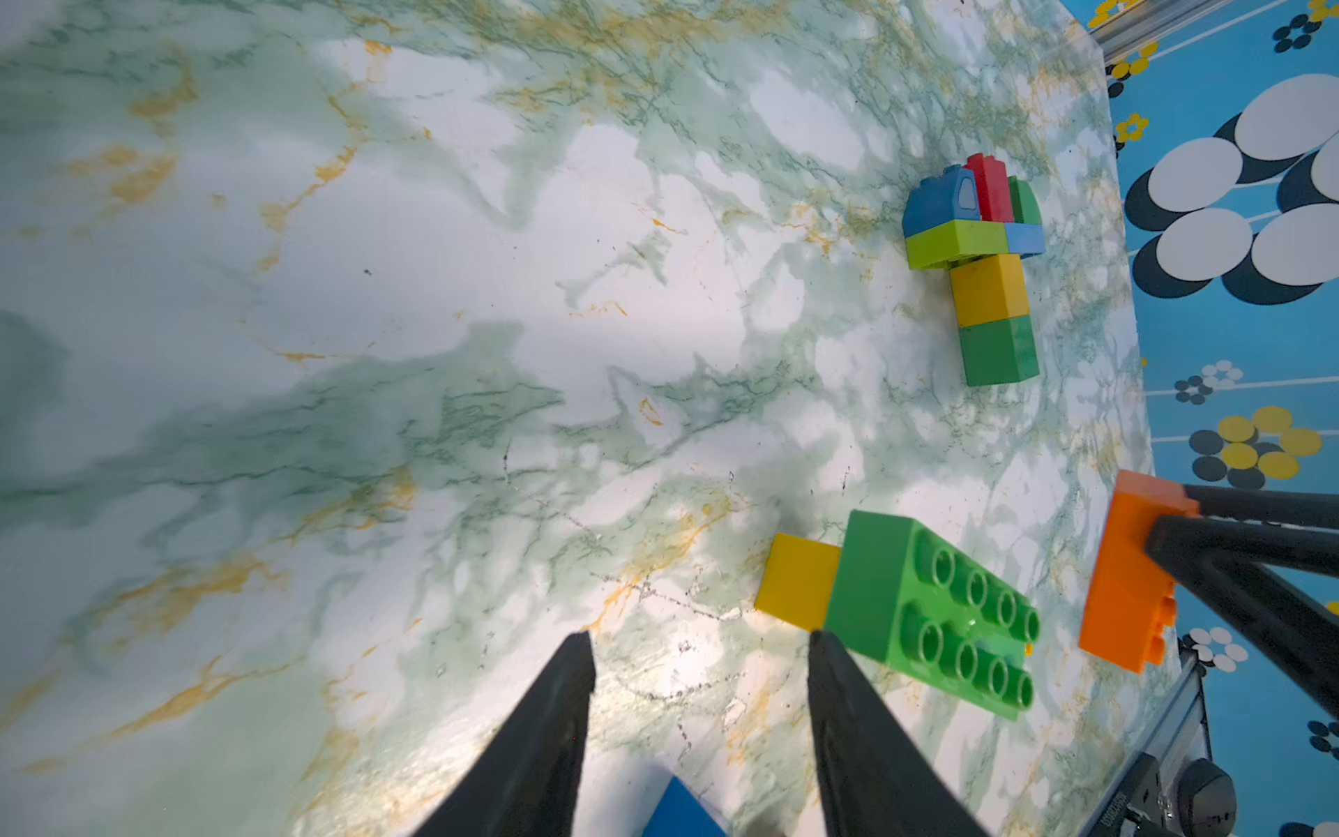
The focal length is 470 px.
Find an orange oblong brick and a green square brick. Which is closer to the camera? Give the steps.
Orange oblong brick: at (1132, 591), depth: about 17.3 cm
Green square brick: at (923, 612), depth: about 11.4 cm
Depths: 11.4 < 17.3
Closer to the camera: green square brick
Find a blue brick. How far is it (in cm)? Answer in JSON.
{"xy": [1025, 234], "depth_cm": 31.9}
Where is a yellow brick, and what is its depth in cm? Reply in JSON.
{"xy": [802, 562], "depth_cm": 19.7}
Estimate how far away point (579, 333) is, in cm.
17.0
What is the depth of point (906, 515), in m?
0.269
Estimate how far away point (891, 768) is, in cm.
6.1
